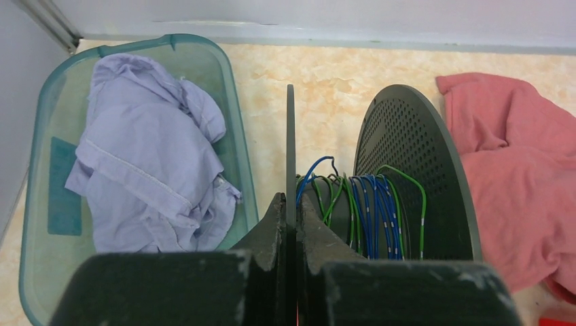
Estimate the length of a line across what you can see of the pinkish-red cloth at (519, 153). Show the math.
Physical span: about 32.4 cm
Edges: (500, 76), (553, 292)
Span in pixels = sqrt((553 - 500)^2 + (292 - 76)^2) = 222 px
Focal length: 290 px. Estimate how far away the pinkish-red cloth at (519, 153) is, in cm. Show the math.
Depth = focal length * physical span / span in pixels = 290 * 32.4 / 222 = 42.3 cm
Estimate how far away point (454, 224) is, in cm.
11.6
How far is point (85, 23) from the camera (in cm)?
53.0
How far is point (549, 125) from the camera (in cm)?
44.7
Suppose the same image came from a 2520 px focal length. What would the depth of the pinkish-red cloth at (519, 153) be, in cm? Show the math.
Depth = focal length * physical span / span in pixels = 2520 * 32.4 / 222 = 367.8 cm
